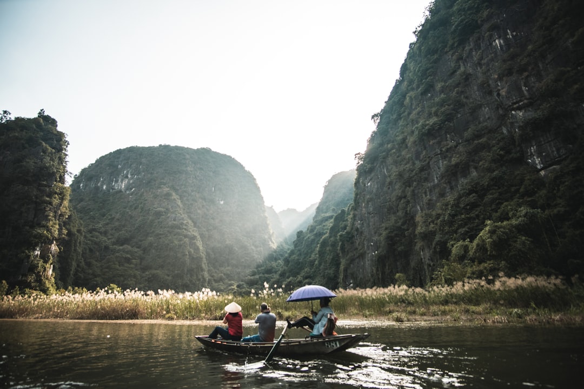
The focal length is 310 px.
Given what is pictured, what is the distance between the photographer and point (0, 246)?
39.8m

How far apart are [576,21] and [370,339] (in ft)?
102

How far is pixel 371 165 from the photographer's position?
169ft

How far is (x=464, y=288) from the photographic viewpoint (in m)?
14.5

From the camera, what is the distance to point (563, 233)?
65.5ft

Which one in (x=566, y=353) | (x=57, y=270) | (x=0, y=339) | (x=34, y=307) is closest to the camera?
(x=566, y=353)

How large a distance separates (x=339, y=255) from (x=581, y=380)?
55858 mm

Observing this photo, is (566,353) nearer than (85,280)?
Yes

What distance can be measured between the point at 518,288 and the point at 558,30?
2575 centimetres

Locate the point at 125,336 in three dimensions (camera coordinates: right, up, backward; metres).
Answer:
(-6.03, -5.15, -11.08)

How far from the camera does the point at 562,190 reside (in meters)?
21.0

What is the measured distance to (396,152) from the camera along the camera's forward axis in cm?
4544

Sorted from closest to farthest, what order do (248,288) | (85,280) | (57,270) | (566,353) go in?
(566,353) < (57,270) < (85,280) < (248,288)

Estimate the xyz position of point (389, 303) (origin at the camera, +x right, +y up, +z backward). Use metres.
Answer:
(5.51, -6.21, -17.39)

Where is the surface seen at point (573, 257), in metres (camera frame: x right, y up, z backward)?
(16.81, -3.79, -18.27)

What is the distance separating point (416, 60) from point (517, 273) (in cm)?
4201

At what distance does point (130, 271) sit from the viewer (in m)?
69.1

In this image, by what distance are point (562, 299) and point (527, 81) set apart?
24.5m

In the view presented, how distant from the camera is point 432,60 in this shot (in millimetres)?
43000

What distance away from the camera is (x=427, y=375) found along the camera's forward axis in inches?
202

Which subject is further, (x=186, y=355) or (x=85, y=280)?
(x=85, y=280)

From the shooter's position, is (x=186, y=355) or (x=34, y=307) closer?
(x=186, y=355)

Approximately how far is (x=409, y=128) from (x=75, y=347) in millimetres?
43642
